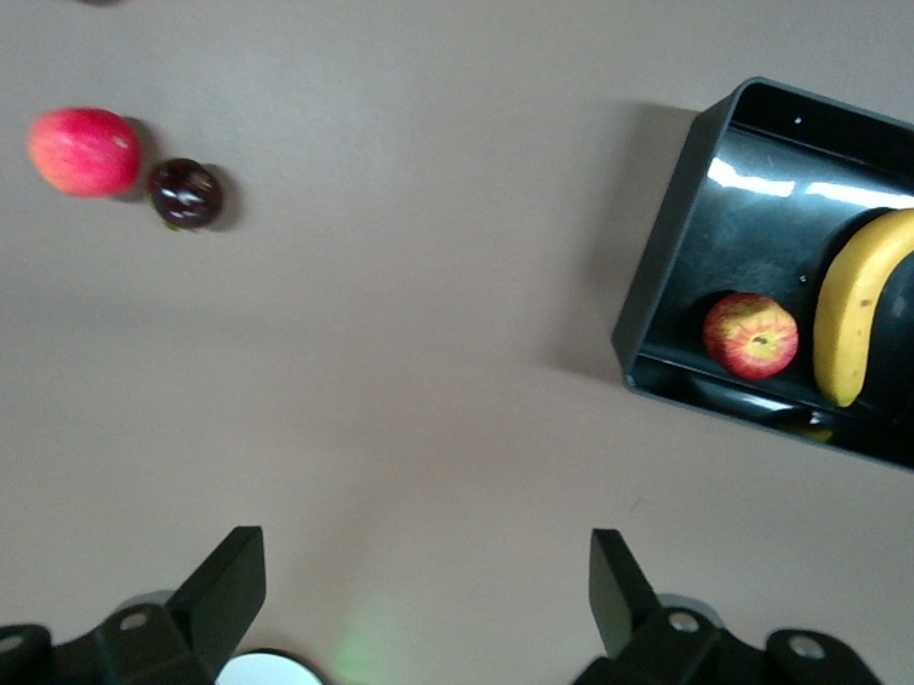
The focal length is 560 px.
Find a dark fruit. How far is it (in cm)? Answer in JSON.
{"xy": [186, 193], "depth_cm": 46.6}
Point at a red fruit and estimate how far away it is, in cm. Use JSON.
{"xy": [83, 150], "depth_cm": 44.9}
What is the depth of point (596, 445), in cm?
57.0
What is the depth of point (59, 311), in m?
0.556
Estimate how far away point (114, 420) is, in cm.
58.9
